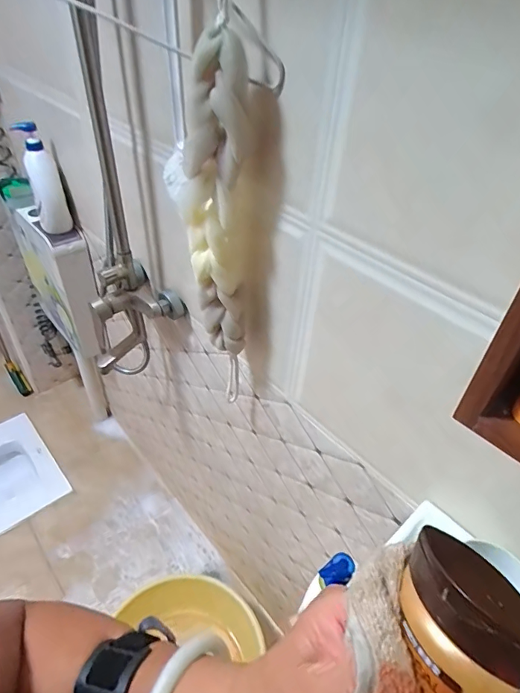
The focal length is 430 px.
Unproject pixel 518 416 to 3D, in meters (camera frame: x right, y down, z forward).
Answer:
(0.164, 0.044, 0.275)

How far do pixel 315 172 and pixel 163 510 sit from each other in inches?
52.14

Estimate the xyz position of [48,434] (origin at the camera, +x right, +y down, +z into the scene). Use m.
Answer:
(-0.895, 0.370, 1.829)

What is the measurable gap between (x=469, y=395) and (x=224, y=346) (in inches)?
16.58

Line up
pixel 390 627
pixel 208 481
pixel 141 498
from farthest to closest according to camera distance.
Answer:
pixel 141 498
pixel 208 481
pixel 390 627

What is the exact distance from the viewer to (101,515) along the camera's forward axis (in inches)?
60.97

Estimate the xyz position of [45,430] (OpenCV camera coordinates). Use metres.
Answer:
(-0.938, 0.366, 1.890)

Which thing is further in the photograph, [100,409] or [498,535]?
[100,409]

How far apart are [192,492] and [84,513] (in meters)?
0.53

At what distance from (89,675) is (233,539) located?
41.79 inches

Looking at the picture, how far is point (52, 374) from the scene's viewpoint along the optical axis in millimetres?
2177

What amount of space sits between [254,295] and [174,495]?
1.12 meters

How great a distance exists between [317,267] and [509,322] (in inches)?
11.59

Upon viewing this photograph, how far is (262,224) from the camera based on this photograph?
55.8 centimetres

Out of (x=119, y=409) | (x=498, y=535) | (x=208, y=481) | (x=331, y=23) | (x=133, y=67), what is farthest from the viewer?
(x=119, y=409)

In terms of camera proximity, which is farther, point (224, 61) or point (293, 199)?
point (293, 199)

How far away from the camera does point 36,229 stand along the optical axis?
4.613 feet

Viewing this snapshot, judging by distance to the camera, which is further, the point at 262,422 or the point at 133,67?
the point at 262,422

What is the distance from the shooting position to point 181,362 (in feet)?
3.32

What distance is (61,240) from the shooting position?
51.03 inches

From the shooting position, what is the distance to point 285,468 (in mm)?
783

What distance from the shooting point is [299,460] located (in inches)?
28.52

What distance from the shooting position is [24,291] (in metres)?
1.96
